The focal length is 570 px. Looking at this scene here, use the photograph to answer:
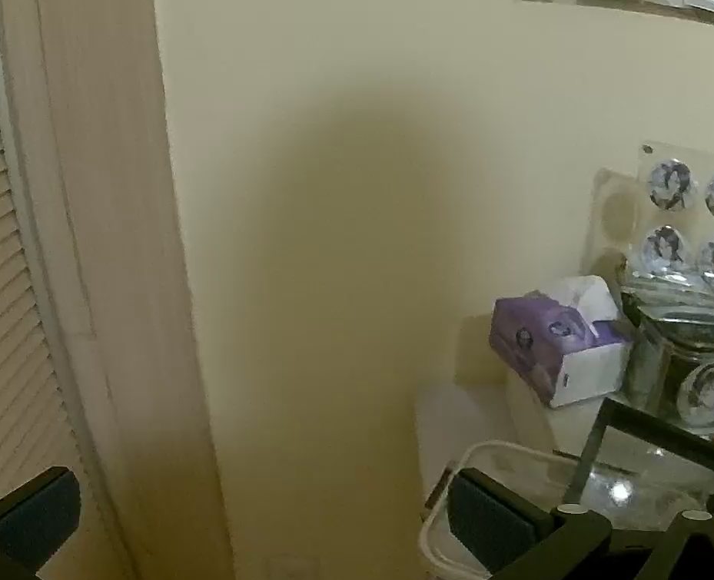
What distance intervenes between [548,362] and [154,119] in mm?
469

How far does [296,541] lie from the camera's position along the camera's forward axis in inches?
32.37

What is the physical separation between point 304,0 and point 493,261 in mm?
345

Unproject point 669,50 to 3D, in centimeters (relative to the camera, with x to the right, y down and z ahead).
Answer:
(36.1, -27.3, 53.8)

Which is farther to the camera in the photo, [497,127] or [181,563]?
[181,563]

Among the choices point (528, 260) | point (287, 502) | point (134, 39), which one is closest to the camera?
point (134, 39)

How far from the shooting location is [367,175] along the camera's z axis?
0.595 meters

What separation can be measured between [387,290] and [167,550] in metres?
0.572

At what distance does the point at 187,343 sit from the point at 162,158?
0.229 meters

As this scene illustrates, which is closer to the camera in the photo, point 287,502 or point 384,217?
point 384,217

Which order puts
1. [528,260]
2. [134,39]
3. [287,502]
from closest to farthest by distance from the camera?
1. [134,39]
2. [528,260]
3. [287,502]

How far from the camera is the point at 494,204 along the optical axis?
0.610 m

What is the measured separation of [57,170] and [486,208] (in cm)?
48.0

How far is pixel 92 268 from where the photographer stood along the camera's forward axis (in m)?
0.630

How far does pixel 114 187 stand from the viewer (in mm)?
591

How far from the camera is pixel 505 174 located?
1.960 feet

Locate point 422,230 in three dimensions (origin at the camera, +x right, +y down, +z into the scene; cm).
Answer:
(7.2, -6.5, 62.3)

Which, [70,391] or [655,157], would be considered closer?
[655,157]

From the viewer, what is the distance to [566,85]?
555 mm

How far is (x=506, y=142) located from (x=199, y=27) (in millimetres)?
335

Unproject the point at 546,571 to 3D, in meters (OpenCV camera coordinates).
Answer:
(0.030, 0.040, 0.074)

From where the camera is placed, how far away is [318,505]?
78.9 centimetres

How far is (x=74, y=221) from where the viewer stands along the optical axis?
605 mm
